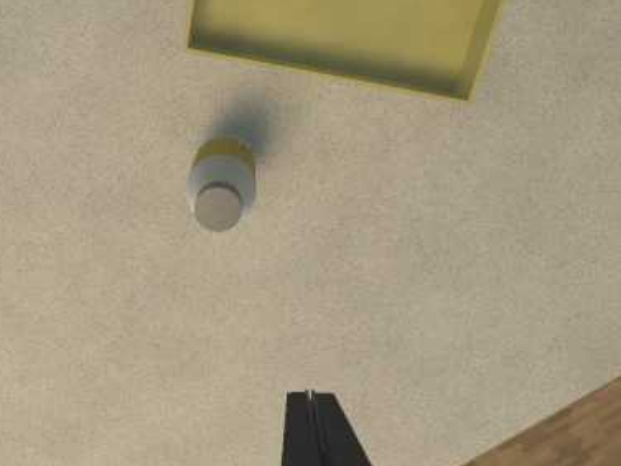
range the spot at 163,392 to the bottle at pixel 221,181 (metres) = 0.266
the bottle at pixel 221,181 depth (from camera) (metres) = 0.345
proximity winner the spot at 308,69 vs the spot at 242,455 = spot at 308,69
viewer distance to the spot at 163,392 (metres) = 0.521
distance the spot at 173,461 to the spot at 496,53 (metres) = 0.473
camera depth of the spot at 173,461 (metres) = 0.556
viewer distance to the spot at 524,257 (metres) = 0.495
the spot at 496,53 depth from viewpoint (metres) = 0.420
